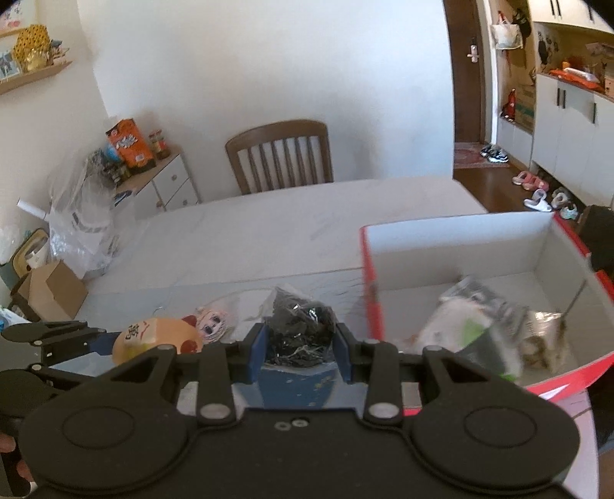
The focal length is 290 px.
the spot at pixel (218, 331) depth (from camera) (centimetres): 36.1
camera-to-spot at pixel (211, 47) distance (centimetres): 90.1
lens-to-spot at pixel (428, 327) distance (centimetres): 25.1
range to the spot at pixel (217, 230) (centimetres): 58.9
